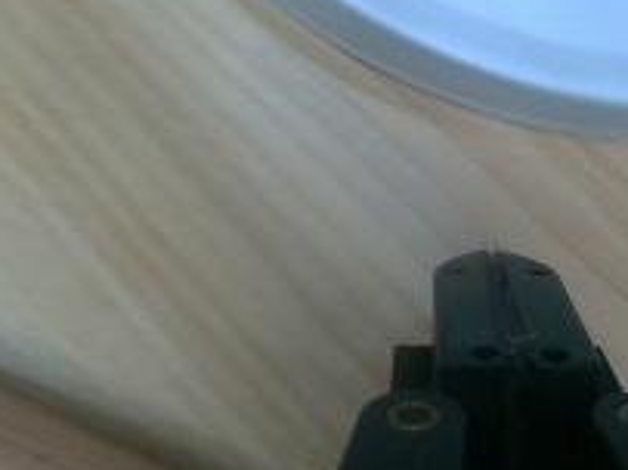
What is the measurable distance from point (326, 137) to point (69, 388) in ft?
0.200

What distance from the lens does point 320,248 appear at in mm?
121

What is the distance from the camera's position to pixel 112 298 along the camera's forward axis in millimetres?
116

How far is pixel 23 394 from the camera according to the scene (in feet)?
0.359

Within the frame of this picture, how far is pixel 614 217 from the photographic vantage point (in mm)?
126

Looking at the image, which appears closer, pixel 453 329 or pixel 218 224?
pixel 453 329

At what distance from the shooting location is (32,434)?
107mm

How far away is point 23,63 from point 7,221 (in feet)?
0.098

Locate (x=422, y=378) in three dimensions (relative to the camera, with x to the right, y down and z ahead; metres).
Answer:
(0.014, 0.019, 0.086)

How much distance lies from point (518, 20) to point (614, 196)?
0.129 ft

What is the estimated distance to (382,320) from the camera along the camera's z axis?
0.117 m

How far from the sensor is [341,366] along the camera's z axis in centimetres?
11.4

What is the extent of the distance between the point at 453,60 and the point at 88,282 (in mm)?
74

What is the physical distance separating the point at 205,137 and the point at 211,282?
27 mm

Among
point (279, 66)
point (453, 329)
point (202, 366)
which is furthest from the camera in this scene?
point (279, 66)

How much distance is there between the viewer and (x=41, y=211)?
120mm

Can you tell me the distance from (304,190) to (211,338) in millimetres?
31

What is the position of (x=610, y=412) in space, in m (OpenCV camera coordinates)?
(0.032, 0.019, 0.067)

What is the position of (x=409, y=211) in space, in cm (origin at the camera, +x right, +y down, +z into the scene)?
(1.8, -0.4, 12.4)

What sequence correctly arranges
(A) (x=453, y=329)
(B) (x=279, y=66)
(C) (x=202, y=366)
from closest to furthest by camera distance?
(A) (x=453, y=329), (C) (x=202, y=366), (B) (x=279, y=66)

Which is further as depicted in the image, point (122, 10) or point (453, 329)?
point (122, 10)

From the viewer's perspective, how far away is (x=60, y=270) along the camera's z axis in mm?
117

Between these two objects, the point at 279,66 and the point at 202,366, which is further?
the point at 279,66
